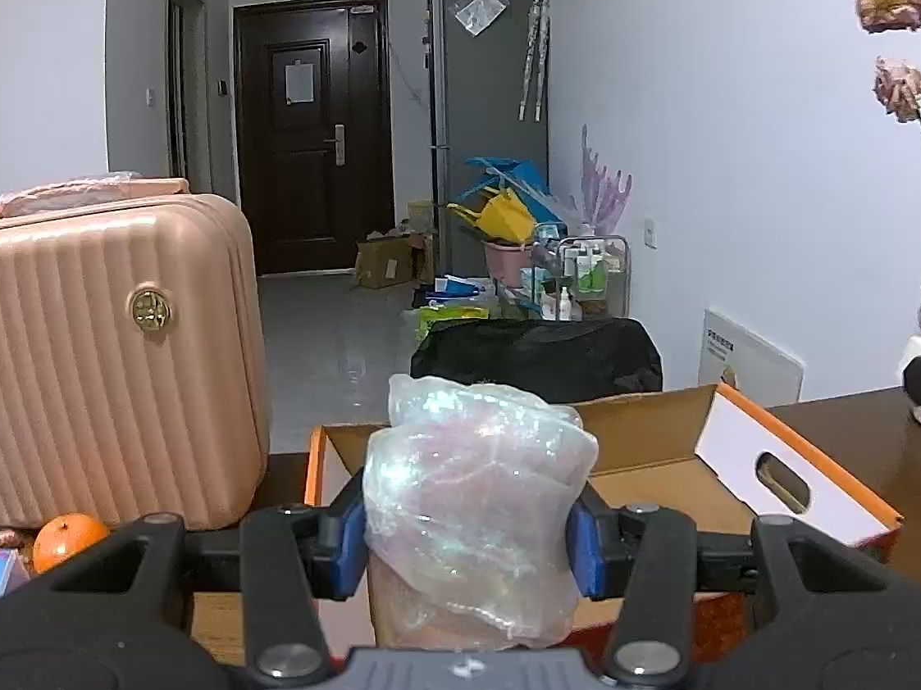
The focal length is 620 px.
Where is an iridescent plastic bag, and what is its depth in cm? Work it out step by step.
Pixel: (476, 476)
Opposite edges: (366, 505), (565, 531)
Size in pixels = √((565 − 366)² + (531 − 505)²) = 201 px
Physical size ≈ 4.0 cm
Depth = focal length × physical size ÷ size in pixels = 620 × 4.0 ÷ 201 = 12.3 cm
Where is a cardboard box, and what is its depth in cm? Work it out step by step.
Pixel: (385, 261)
Opposite edges: (355, 265), (412, 259)
Size in pixels = √((412 − 355)² + (265 − 259)²) = 57 px
Physical size ≈ 39.5 cm
Depth = focal length × physical size ÷ size in pixels = 620 × 39.5 ÷ 57 = 429.6 cm
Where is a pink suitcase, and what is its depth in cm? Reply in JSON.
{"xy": [79, 357], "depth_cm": 33.7}
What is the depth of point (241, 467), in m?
0.394
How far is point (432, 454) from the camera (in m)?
0.116
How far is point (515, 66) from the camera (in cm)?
275.2
